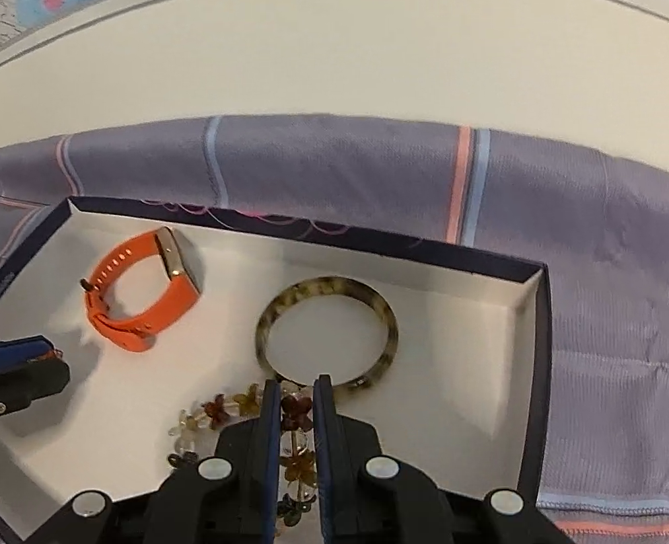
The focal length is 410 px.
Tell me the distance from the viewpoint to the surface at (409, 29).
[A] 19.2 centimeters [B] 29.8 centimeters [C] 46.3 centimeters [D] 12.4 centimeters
[A]
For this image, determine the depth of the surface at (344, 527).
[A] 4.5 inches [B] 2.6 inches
[B]
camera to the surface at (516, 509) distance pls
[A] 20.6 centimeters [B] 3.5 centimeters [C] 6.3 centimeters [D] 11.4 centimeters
[C]
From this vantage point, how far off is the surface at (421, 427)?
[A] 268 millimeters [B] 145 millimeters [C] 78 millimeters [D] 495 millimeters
[B]
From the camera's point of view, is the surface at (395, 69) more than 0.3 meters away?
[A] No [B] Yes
[A]
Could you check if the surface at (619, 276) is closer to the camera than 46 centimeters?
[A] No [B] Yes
[B]
